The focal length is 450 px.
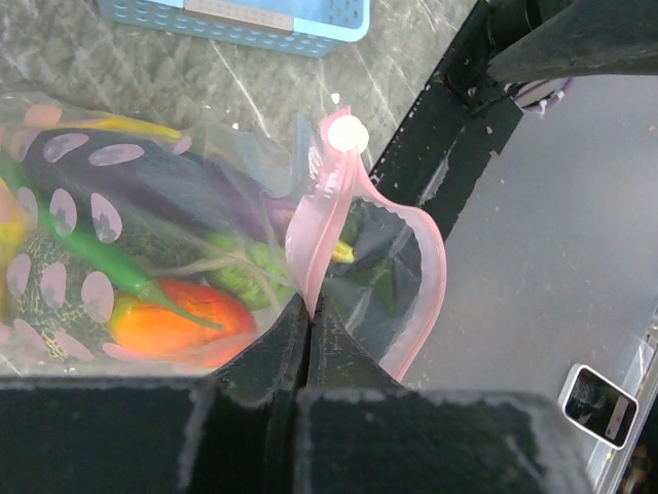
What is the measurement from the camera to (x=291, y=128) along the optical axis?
0.426 m

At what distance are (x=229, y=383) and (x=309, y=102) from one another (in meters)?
0.392

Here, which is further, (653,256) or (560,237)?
(653,256)

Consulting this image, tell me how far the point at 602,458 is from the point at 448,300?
14.75 inches

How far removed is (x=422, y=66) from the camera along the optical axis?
481 mm

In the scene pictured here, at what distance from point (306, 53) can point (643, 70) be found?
12.15 inches

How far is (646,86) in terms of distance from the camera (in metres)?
0.629

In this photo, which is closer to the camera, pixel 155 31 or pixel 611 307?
pixel 155 31

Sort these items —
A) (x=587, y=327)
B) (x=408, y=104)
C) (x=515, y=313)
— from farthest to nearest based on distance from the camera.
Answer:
(x=587, y=327) → (x=515, y=313) → (x=408, y=104)

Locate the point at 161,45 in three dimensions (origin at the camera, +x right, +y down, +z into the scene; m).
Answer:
(-0.142, -0.171, 0.379)

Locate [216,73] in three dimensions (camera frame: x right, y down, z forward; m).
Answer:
(-0.100, -0.155, 0.397)

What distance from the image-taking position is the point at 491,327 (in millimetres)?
529

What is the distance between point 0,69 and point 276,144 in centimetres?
21.9

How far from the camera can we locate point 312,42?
0.388m

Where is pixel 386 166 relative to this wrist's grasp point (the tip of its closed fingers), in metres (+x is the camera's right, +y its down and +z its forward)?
(0.064, -0.103, 0.316)

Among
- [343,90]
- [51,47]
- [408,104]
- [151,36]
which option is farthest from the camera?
[408,104]

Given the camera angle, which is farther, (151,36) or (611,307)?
(611,307)

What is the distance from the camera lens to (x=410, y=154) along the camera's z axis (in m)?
0.476

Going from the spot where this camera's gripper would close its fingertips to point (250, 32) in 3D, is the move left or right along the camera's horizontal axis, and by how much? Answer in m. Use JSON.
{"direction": "left", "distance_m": 0.061}

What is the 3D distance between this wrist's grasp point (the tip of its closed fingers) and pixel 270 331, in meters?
0.044

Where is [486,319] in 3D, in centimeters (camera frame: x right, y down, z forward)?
(18.8, 8.6, 52.6)

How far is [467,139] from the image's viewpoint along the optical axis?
502mm

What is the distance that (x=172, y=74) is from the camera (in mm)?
382

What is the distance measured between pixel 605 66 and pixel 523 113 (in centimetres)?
40.6

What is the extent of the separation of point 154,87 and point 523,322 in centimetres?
48.5

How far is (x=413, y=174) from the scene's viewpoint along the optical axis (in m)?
0.478

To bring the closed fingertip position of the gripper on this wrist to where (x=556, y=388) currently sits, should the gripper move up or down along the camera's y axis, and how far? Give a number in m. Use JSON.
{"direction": "down", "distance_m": 0.169}
